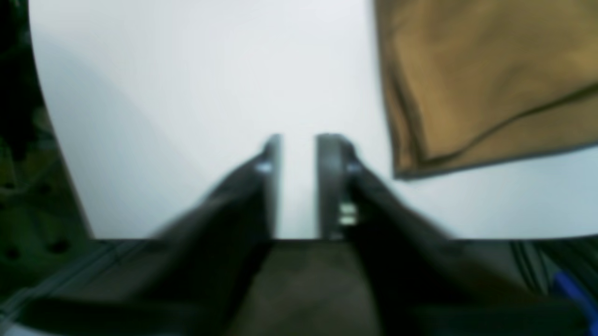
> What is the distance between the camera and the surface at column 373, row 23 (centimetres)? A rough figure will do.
about 15 centimetres
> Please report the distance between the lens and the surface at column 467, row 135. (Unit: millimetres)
about 155 millimetres
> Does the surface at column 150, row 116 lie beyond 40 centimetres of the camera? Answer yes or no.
no
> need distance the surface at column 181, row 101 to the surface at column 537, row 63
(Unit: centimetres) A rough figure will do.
about 23 centimetres
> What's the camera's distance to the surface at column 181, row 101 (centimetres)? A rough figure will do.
about 20 centimetres
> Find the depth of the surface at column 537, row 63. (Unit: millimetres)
about 138 millimetres
